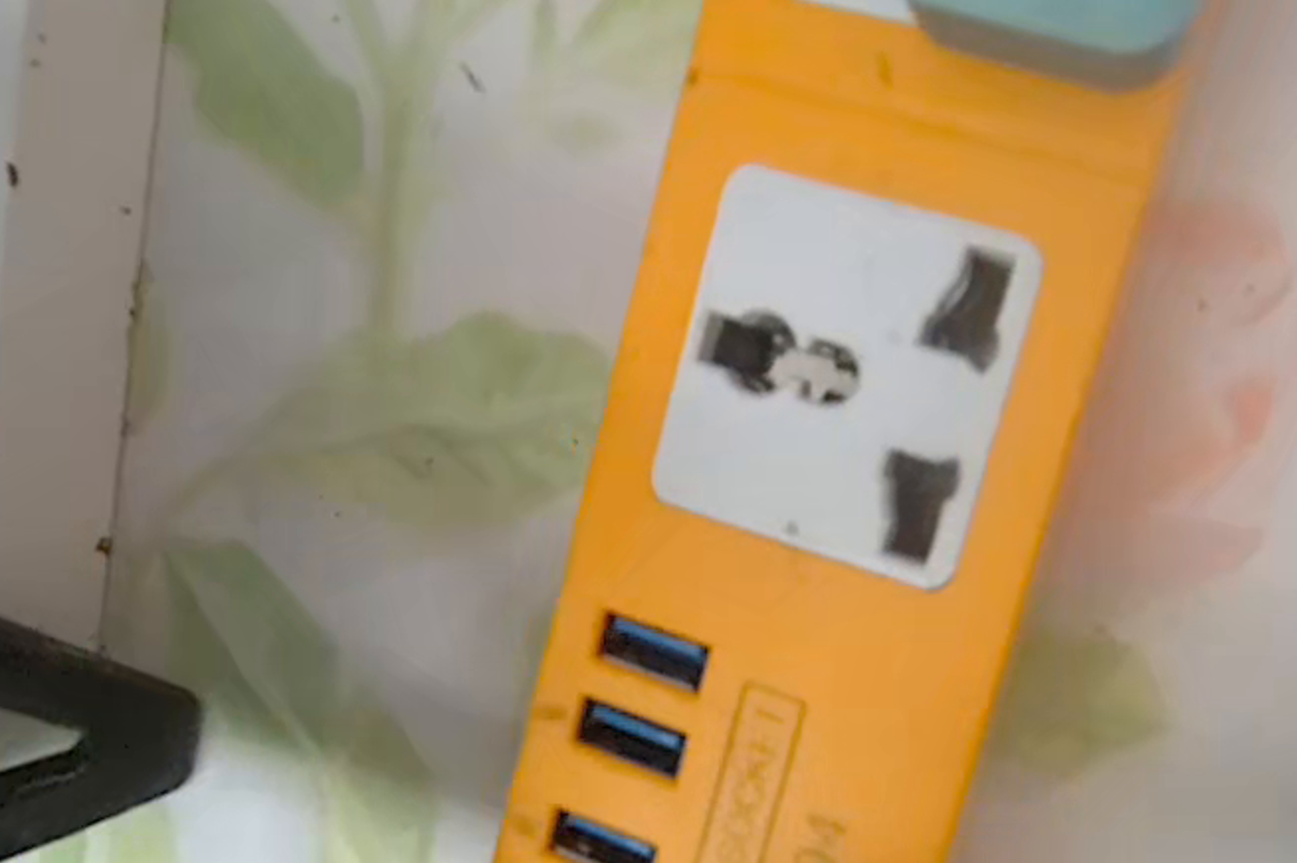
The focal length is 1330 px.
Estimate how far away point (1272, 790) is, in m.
0.16
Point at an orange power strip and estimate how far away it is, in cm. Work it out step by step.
Pixel: (892, 224)
Opposite edges: (646, 249), (1096, 360)
Size in pixels = √((1096 - 646)² + (360 - 249)²) = 463 px
True size ≈ 4.9 cm
Depth = focal length × true size / size in pixels = 1330 × 4.9 / 463 = 14.1 cm
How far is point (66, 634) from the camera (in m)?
0.20
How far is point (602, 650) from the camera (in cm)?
15.1
